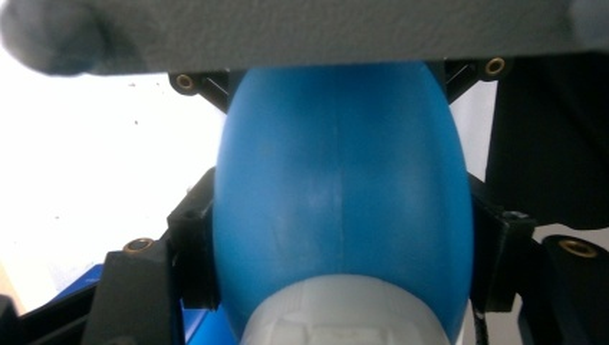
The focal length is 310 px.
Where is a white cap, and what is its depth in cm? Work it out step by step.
Location: (339, 309)
Endpoints: (256, 309), (430, 309)
Size in pixels = 430 - 256 = 174 px
Real size ≈ 3.3 cm
Depth = focal length · real size / size in pixels = 310 · 3.3 / 174 = 5.9 cm
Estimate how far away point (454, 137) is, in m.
0.068
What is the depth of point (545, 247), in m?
0.066
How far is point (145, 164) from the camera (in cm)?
28.7
